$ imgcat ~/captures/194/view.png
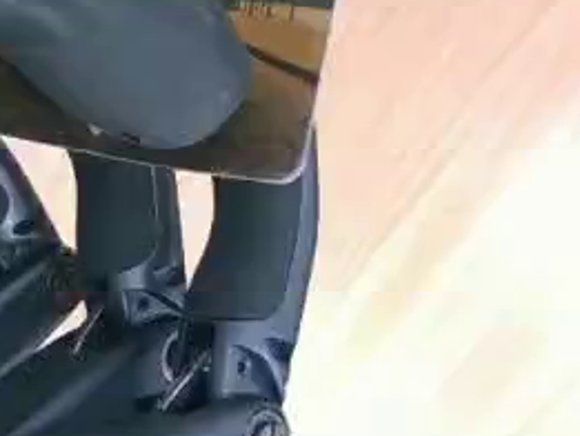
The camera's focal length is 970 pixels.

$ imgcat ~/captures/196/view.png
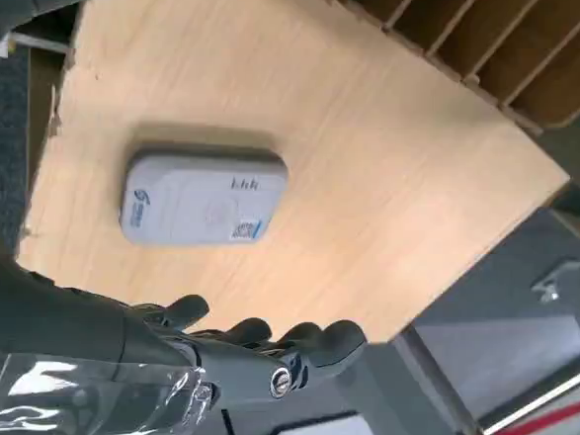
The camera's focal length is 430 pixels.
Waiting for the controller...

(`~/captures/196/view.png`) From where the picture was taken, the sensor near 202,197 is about 324 mm away.
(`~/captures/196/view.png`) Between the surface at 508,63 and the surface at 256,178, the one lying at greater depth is the surface at 256,178.
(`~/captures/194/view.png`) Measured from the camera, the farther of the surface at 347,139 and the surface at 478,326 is the surface at 478,326.
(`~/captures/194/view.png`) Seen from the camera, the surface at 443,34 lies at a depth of 303 mm.
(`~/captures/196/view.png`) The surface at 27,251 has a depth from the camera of 320 mm.
